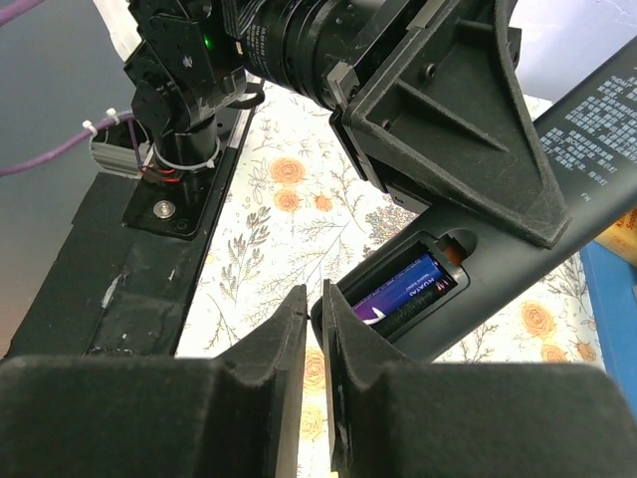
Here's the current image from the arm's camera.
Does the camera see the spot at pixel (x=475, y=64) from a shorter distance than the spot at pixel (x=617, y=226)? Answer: yes
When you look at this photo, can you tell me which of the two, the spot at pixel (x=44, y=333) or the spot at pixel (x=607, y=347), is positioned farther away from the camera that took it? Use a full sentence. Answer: Between the spot at pixel (x=44, y=333) and the spot at pixel (x=607, y=347), the more distant from the lens is the spot at pixel (x=607, y=347).
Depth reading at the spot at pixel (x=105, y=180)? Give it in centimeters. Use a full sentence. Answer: The picture puts the spot at pixel (x=105, y=180) at a depth of 38.4 cm.
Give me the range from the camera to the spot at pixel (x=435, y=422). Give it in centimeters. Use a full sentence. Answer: The distance from the camera to the spot at pixel (x=435, y=422) is 3.6 cm.
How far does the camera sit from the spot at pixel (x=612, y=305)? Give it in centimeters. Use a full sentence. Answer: In camera coordinates, the spot at pixel (x=612, y=305) has a depth of 40.5 cm.
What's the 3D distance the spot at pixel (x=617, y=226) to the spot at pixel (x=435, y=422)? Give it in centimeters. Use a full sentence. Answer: The distance separating the spot at pixel (x=617, y=226) and the spot at pixel (x=435, y=422) is roughly 50.7 cm.
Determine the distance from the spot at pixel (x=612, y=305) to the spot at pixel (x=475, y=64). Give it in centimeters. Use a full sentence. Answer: A string stretched from the spot at pixel (x=612, y=305) to the spot at pixel (x=475, y=64) would measure 37.8 cm.
